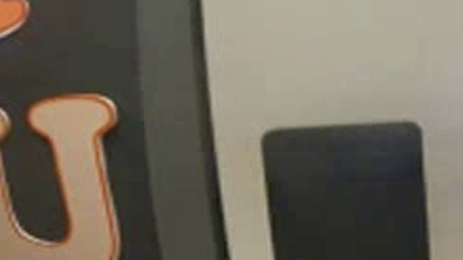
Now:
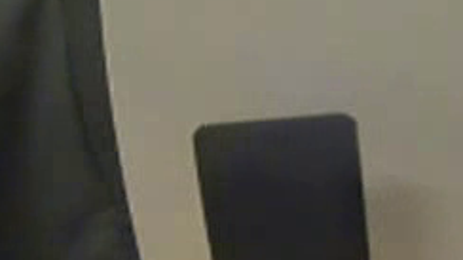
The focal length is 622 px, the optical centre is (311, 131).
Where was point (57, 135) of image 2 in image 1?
out of view
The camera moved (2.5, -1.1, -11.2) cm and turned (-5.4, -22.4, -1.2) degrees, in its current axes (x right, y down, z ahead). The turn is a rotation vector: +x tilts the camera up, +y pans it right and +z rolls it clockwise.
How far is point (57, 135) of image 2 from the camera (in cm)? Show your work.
In image 1: out of view, so can't triangulate
Estimated depth ≈ 117.1 cm
